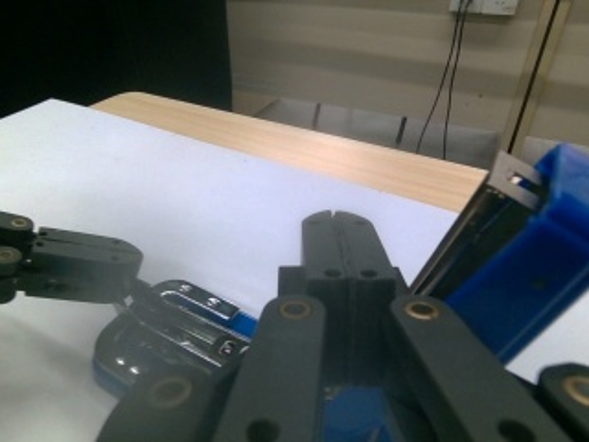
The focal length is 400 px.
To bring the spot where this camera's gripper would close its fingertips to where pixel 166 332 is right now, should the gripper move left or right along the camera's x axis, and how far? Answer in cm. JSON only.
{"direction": "left", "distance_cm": 6.1}

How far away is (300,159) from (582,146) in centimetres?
117.2

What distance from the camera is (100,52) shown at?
33.98 inches

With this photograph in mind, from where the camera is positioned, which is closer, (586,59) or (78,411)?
(78,411)

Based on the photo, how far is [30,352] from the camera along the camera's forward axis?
18.8 centimetres

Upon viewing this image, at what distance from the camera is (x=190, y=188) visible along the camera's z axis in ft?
0.96

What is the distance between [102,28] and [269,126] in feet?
2.15

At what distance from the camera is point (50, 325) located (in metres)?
0.20

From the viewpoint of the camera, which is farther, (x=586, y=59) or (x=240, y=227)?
(x=586, y=59)

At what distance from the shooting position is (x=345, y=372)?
3.12 inches

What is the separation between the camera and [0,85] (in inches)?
29.27

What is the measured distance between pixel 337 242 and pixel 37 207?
271mm

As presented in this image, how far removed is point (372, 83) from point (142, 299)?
4.269 feet

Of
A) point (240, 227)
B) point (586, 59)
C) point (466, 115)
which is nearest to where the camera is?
point (240, 227)

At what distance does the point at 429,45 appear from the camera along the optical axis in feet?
3.87

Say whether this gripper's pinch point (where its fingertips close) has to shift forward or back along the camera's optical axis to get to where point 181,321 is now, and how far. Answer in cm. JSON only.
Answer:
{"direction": "forward", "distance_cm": 4.7}

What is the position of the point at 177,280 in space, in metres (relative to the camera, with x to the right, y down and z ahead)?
(-0.057, 0.029, 0.195)

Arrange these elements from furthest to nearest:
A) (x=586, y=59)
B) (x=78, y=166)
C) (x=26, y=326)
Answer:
(x=586, y=59) → (x=78, y=166) → (x=26, y=326)

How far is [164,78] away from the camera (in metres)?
1.01

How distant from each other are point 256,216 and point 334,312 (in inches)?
7.43

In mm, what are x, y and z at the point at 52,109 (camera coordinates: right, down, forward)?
(-258, -119, 425)

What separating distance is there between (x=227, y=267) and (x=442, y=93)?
1.20 metres

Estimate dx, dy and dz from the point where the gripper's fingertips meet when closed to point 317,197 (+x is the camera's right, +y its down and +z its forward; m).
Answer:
(0.006, -0.022, 0.164)

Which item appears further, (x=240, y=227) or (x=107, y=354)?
(x=240, y=227)

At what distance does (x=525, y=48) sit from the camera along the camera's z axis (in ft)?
3.60

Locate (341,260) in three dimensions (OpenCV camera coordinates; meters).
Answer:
(0.010, 0.008, 0.084)

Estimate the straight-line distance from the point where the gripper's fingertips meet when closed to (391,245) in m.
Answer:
0.13
